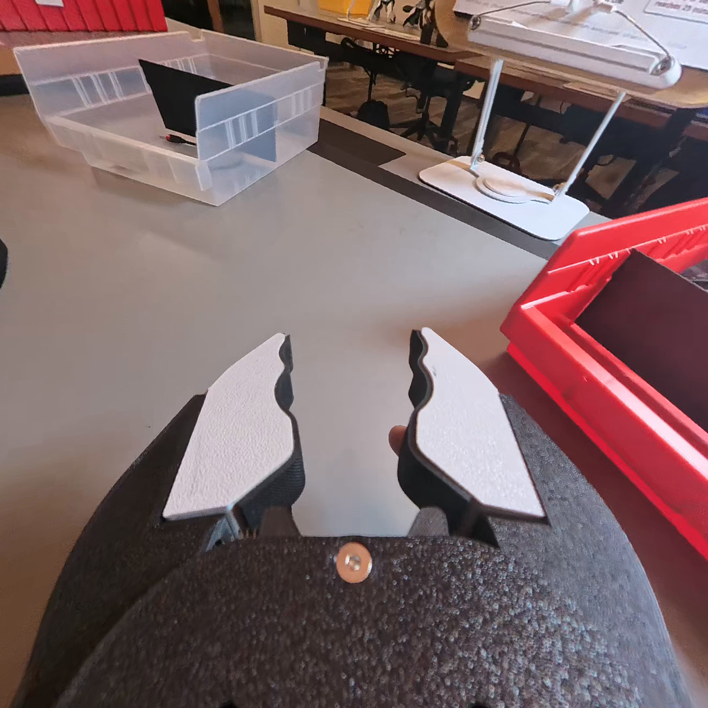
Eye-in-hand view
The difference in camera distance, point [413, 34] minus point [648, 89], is 122.0cm.
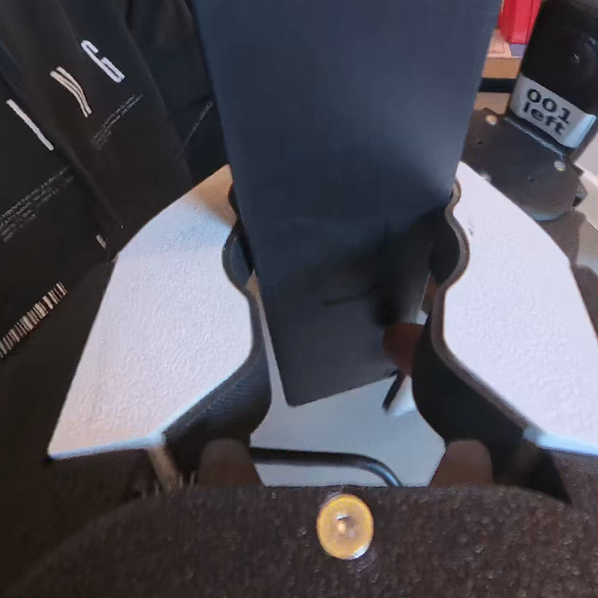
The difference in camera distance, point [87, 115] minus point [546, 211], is 11.5cm.
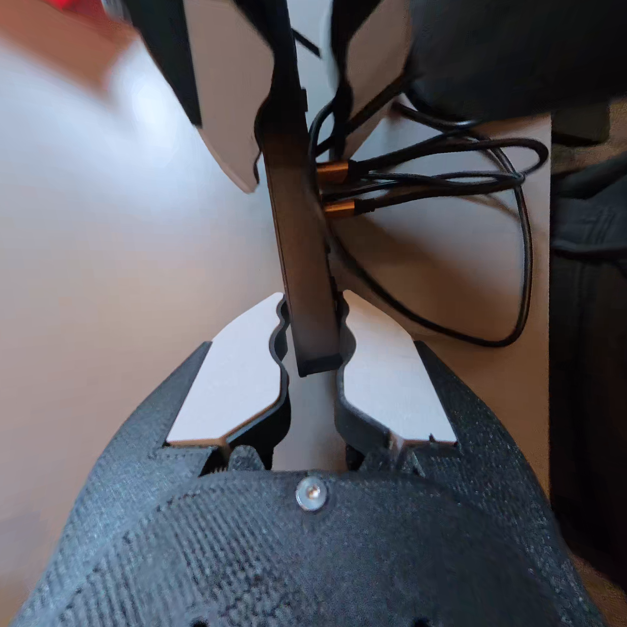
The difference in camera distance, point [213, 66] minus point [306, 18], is -12.6cm.
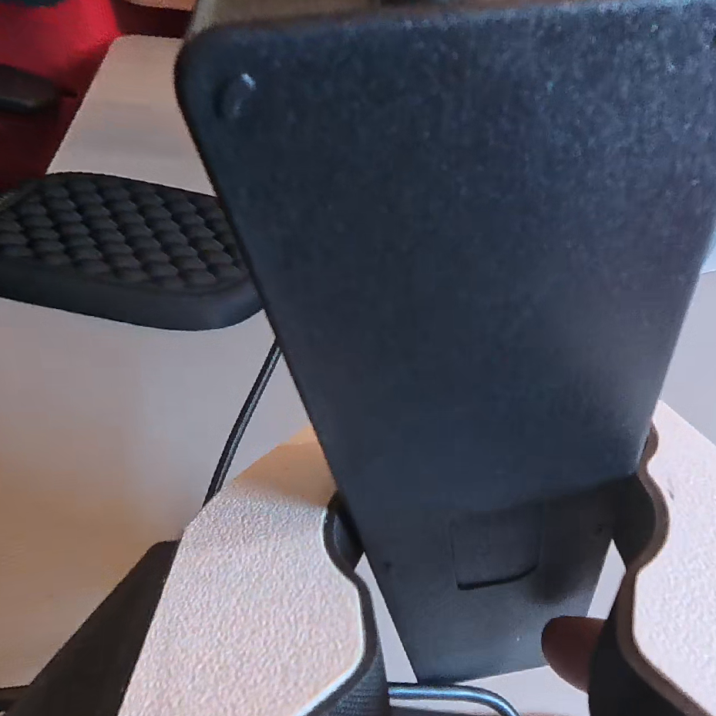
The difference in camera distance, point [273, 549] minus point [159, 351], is -28.4cm.
